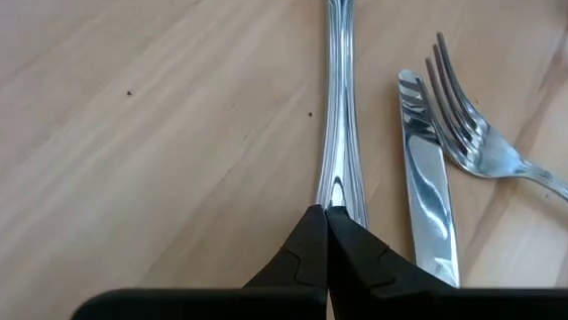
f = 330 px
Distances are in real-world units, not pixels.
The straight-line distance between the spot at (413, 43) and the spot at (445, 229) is 7.0 centimetres.
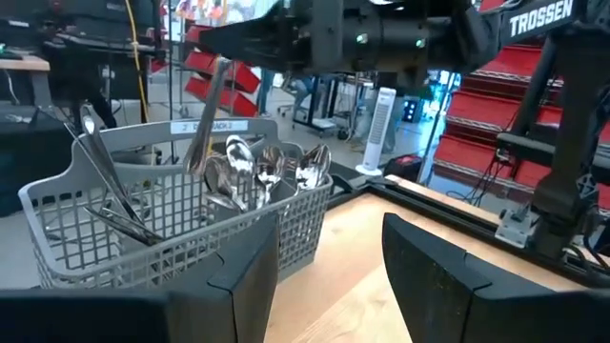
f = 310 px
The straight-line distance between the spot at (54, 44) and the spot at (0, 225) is 124.8 centimetres.
